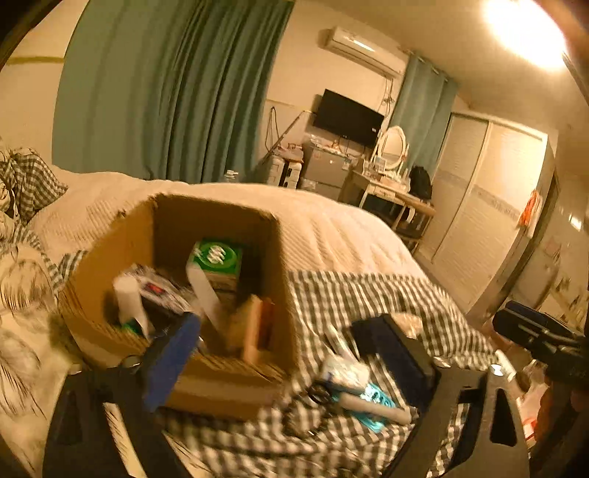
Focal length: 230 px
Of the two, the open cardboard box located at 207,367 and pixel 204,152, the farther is pixel 204,152.
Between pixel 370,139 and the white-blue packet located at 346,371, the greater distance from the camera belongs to pixel 370,139.
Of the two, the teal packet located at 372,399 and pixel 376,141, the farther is pixel 376,141.
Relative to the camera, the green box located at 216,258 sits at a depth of 0.337 meters.
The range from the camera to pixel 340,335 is 0.372 meters.
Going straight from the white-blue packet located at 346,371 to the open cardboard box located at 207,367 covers 0.234 meters.
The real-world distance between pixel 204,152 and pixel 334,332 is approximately 2.237 meters.
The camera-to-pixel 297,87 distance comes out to 1.793 meters.
